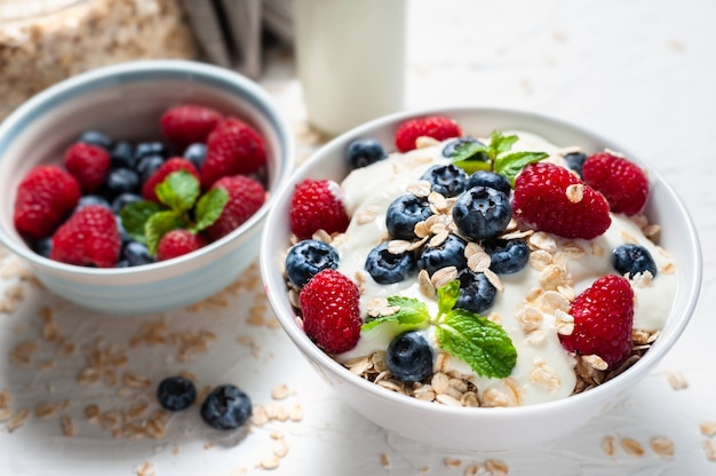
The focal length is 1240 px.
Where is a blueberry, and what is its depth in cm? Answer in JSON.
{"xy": [309, 260], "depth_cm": 38.2}
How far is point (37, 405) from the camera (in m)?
0.43
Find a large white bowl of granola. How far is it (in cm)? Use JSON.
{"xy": [480, 272], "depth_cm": 36.7}
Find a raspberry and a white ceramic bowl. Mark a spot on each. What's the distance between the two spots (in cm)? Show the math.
Raspberry: at (559, 203), depth ≈ 37.1 cm
White ceramic bowl: at (483, 420), depth ≈ 34.7 cm
Difference across the image ≈ 6.7 cm
Depth difference = 37.1 - 34.7 = 2.4 cm
Total distance = √(difference across the image² + depth difference²) = √(6.7² + 2.4²) = 7.1 cm
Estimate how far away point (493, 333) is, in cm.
35.7
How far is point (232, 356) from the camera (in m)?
0.44
